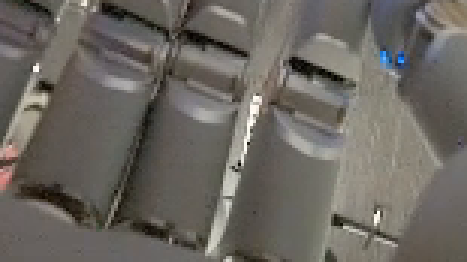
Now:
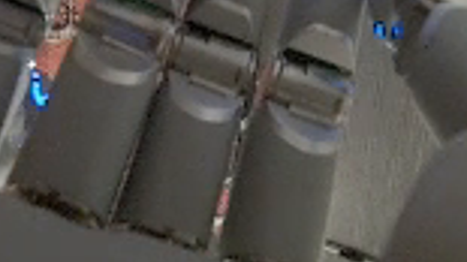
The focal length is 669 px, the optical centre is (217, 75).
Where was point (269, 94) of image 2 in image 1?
moved
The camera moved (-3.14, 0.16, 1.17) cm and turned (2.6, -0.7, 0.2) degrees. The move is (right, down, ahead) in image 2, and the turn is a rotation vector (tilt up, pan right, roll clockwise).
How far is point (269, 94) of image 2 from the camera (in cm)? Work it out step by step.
Match in image 1: it moved, so can't triangulate
Estimated depth ≈ 12.3 cm
